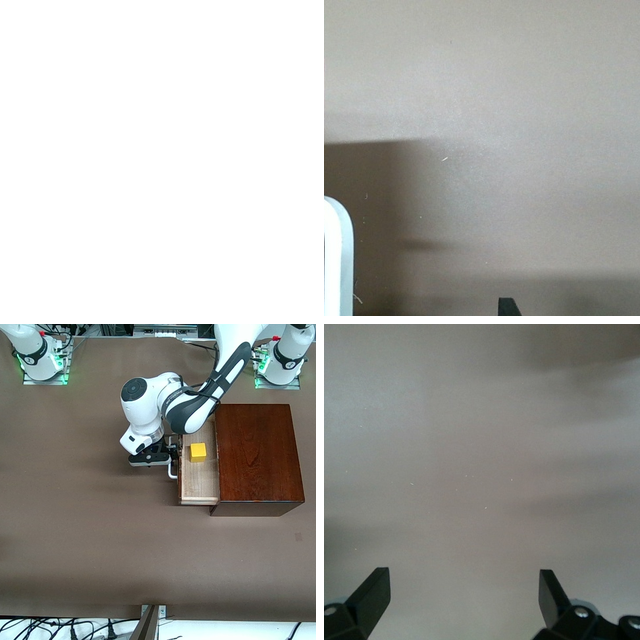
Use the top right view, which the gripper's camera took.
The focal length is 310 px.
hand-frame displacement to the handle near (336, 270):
30 millimeters to the left, 37 millimeters up, 43 millimeters back
